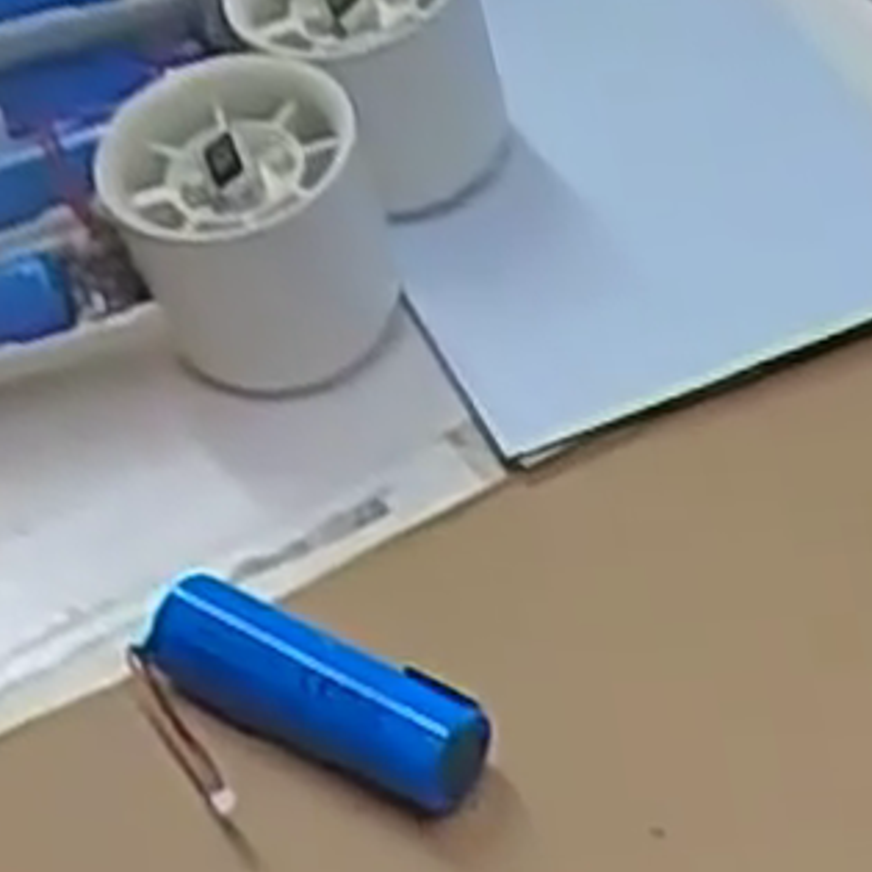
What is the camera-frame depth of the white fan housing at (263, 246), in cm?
49.1
